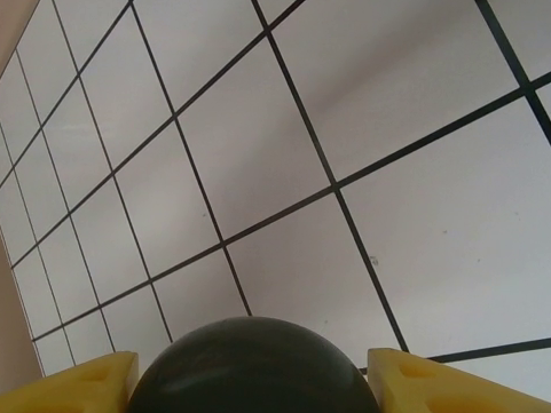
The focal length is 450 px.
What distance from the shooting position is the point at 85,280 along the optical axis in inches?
17.70

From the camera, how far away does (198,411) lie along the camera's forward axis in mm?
76

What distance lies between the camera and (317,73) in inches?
9.74

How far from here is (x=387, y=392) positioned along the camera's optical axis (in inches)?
3.04

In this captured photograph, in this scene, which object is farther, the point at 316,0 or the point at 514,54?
the point at 316,0

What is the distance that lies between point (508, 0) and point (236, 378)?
18.7 cm

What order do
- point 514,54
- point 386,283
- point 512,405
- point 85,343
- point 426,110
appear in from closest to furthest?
point 512,405, point 514,54, point 426,110, point 386,283, point 85,343

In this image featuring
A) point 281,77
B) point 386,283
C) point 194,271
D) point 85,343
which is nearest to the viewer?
point 386,283

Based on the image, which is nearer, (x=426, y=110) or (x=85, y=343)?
(x=426, y=110)

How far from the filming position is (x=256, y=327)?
0.085 meters

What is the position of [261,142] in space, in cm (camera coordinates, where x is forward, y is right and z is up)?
(27.9, -0.9, 3.9)

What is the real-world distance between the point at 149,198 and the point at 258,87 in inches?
5.57

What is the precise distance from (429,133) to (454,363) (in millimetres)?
111

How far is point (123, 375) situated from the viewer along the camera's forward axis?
0.253ft

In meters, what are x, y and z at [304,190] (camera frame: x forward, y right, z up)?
(0.264, 0.016, 0.009)

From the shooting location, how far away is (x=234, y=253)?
0.308 m

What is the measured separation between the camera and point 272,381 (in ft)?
0.252

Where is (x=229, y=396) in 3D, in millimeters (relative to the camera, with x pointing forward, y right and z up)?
(76, -8, -32)

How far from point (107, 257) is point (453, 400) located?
15.40 inches

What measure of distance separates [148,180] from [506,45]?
0.262 m

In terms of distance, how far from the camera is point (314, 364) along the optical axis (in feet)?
0.264

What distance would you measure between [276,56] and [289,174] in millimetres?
69

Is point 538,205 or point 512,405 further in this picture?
point 538,205
